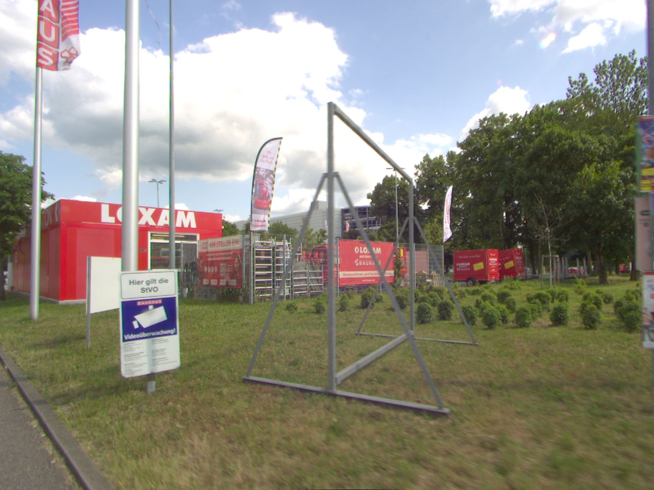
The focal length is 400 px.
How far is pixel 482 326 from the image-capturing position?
9040 millimetres

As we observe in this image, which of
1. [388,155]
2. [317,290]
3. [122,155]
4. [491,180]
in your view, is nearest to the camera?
[122,155]

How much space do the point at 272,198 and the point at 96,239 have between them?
23.1 ft

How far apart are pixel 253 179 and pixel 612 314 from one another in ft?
36.3

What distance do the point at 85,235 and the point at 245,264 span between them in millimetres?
6348

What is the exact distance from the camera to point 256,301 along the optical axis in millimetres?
13204

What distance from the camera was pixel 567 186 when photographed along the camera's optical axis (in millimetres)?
27021

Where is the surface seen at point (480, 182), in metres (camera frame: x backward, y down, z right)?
(-53.06, -8.12, 20.71)

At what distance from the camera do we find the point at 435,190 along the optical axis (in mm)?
72897

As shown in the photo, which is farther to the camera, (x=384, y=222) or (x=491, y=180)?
(x=384, y=222)

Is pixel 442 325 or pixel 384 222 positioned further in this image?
pixel 384 222

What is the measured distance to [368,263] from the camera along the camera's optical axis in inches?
662

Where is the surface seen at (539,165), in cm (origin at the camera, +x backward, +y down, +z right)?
(-2861, -557, 1556)

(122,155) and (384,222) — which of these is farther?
(384,222)

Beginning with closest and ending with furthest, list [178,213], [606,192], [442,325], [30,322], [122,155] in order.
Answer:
1. [122,155]
2. [442,325]
3. [30,322]
4. [178,213]
5. [606,192]

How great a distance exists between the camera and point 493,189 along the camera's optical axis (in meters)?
51.6

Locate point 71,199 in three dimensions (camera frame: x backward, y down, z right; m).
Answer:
(-14.87, -1.53, -9.06)

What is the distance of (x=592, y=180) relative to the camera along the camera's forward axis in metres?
25.3

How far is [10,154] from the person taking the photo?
19724 mm

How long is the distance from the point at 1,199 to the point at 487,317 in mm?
19561

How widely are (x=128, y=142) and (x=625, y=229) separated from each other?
32.9 m

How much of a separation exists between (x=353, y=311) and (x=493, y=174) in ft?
149

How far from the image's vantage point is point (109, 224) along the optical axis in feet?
51.4
